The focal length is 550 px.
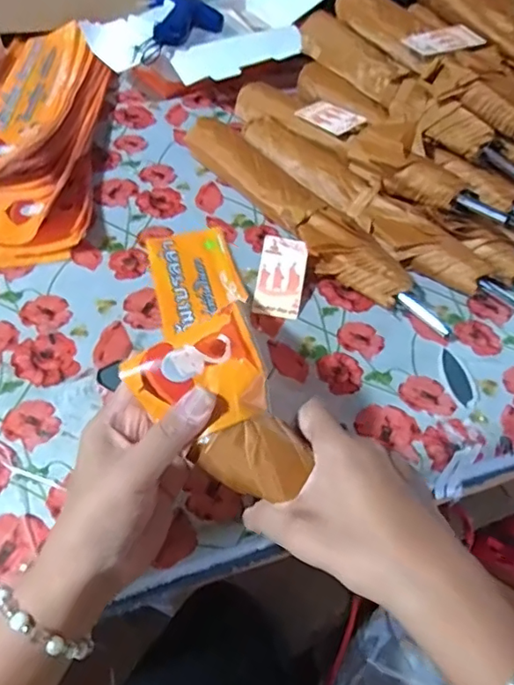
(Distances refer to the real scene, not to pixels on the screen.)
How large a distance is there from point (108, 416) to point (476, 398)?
283mm

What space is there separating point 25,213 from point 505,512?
30.13 inches

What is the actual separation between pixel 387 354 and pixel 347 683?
603 mm

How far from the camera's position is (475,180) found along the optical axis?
1.687 ft

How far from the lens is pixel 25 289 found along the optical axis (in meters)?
0.472

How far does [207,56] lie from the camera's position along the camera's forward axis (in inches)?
26.30

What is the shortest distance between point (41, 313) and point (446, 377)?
33.7 cm

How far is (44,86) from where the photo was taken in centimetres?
65.9

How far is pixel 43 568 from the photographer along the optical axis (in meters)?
0.276

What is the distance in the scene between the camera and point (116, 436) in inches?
12.15

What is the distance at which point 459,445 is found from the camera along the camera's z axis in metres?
0.402

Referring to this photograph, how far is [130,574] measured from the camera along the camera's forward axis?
29.5 cm

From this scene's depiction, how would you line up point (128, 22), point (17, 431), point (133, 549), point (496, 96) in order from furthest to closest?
point (128, 22)
point (496, 96)
point (17, 431)
point (133, 549)

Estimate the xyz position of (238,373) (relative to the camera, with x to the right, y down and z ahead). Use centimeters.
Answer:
(-1.0, 1.7, 29.9)

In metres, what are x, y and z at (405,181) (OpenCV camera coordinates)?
(0.139, -0.150, 0.510)

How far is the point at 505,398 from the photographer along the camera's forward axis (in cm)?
43.2

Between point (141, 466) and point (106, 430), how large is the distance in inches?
1.60

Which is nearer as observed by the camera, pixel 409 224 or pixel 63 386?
pixel 63 386

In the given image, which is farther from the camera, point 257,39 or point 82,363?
point 257,39

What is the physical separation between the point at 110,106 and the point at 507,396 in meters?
0.566

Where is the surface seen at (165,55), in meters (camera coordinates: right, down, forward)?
(-0.109, -0.345, 0.654)

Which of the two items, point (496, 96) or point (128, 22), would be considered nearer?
point (496, 96)

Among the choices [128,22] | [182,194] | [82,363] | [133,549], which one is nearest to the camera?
[133,549]
